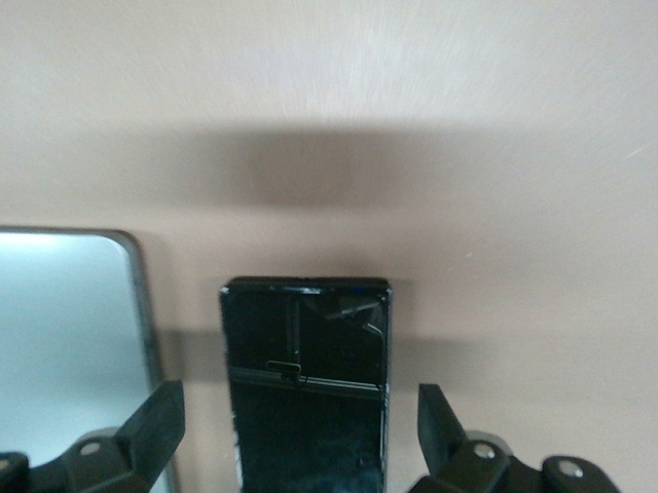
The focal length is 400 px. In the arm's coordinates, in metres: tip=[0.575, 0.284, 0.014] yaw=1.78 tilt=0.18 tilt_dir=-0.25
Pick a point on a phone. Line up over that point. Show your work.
Phone: at (307, 384)
Going straight down, the gripper lands at: (307, 382)
Error right in the picture ≈ 0.000 m
Error up in the picture ≈ -0.002 m
Picture right, in the arm's axes = (cos(yaw), sin(yaw)) = (cos(1.78), sin(1.78)) = (-0.208, 0.978)
Picture up, in the arm's axes = (-sin(yaw), cos(yaw)) = (-0.978, -0.208)
Move = error right × picture right + error up × picture up = 0.000 × (-0.208, 0.978) + (-0.002) × (-0.978, -0.208) = (0.002, 0.000) m
Target = tip + move = (0.575, 0.284) + (0.002, 0.000) = (0.577, 0.284) m
Length of the move = √(0.002² + 0.000²) = 0.002 m
Lined up already (within 0.02 m)? 0.002 < 0.02, so yes
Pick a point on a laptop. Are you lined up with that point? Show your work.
Laptop: at (67, 339)
Going straight down, the gripper lands at: (307, 382)
Error right in the picture ≈ -0.107 m
Error up in the picture ≈ 0.017 m
Picture right, in the arm's axes = (cos(yaw), sin(yaw)) = (cos(1.78), sin(1.78)) = (-0.208, 0.978)
Picture up, in the arm's axes = (-sin(yaw), cos(yaw)) = (-0.978, -0.208)
Move = error right × picture right + error up × picture up = -0.107 × (-0.208, 0.978) + 0.017 × (-0.978, -0.208) = (0.006, -0.108) m
Target = tip + move = (0.575, 0.284) + (0.006, -0.108) = (0.581, 0.176) m
Length of the move = √(0.006² + (-0.108)²) = 0.108 m
Lined up (within 0.02 m)? 0.108 ≥ 0.02, so no
